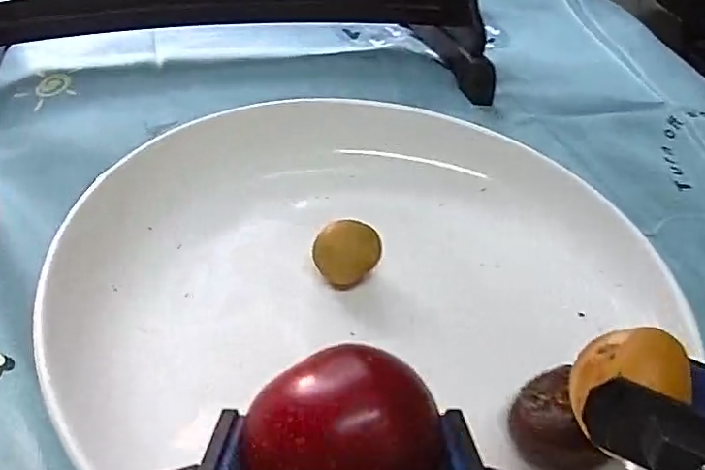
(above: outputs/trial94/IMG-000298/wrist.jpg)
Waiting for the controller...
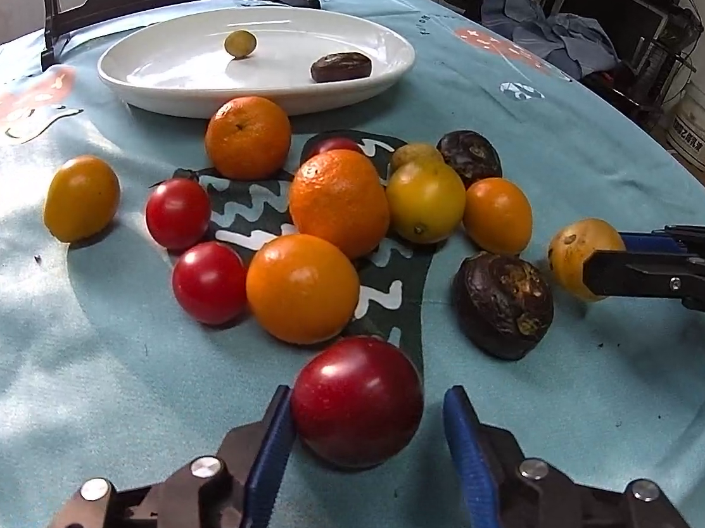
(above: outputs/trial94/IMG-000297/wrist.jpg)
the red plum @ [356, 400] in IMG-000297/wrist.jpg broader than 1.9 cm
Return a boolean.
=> true
